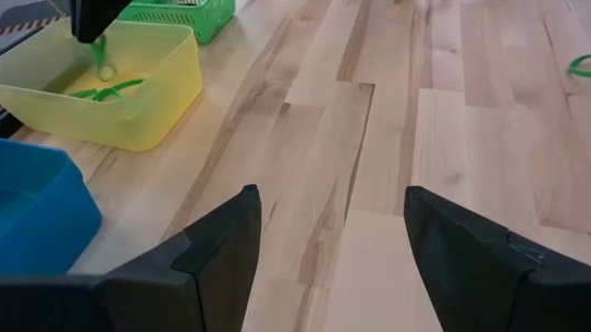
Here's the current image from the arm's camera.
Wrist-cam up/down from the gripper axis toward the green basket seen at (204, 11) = Up.
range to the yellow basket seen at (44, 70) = 385 mm.
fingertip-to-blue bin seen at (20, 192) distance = 321 mm.
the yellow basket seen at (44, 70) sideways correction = 296 mm to the left.
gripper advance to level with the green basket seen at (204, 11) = 358 mm.
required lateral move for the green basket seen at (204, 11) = Left.
